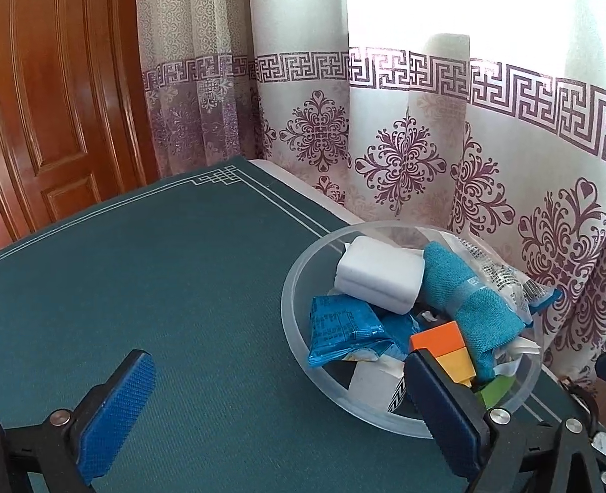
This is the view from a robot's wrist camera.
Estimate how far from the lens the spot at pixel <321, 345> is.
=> The camera is 162mm from the spot at pixel <321, 345>.
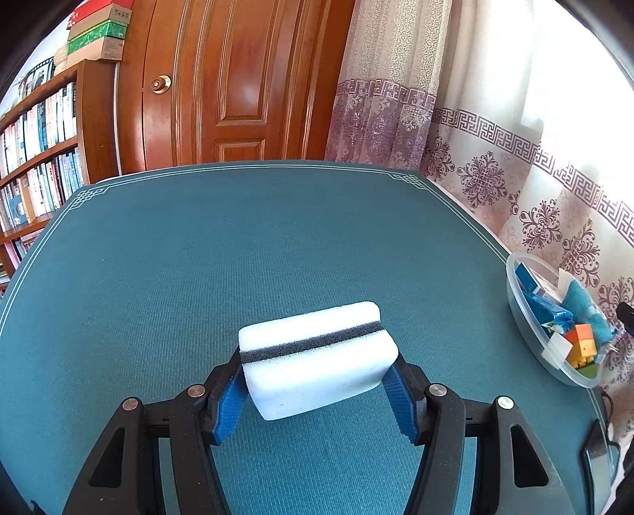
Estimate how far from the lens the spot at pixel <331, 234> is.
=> The camera is 269mm from the spot at pixel <331, 234>.
